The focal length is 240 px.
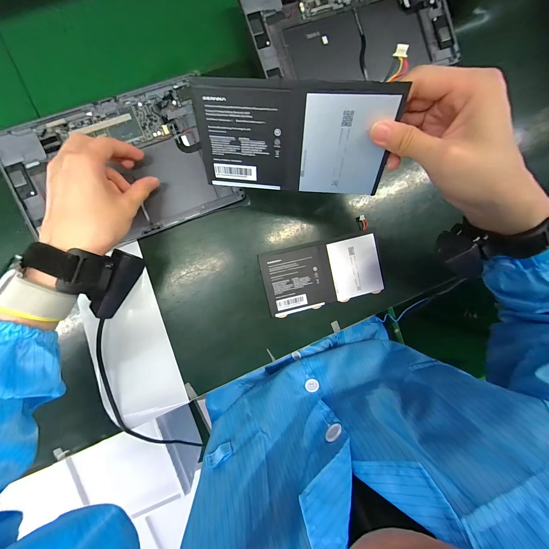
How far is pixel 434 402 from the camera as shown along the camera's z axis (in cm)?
25.7

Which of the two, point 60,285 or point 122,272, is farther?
point 122,272

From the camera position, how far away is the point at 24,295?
0.18 metres

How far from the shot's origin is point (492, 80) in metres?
0.17

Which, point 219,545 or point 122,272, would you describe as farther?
point 122,272

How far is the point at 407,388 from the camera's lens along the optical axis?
0.29 metres

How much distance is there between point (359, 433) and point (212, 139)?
0.31 m

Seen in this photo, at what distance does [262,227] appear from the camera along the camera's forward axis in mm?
331

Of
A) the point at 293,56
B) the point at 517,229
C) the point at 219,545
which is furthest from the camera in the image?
the point at 293,56

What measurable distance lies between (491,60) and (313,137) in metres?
0.46

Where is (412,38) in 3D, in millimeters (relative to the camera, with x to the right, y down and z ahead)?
(174, -296, 306)

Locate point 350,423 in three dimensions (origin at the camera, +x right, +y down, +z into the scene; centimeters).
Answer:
(7.8, 15.3, 25.2)

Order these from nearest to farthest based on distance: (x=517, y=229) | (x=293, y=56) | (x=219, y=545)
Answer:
(x=219, y=545), (x=517, y=229), (x=293, y=56)

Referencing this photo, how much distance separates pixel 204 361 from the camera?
335mm

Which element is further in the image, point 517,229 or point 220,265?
point 220,265

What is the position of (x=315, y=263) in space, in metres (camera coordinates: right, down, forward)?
(0.057, -0.015, 0.343)

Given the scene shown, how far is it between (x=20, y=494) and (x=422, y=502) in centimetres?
73.4

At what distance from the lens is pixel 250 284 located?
335 mm

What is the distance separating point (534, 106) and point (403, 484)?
20.89 inches

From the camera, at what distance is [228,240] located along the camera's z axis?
1.070 ft

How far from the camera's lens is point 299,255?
342 millimetres

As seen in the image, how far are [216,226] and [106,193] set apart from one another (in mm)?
127

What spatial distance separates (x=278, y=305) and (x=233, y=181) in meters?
0.17
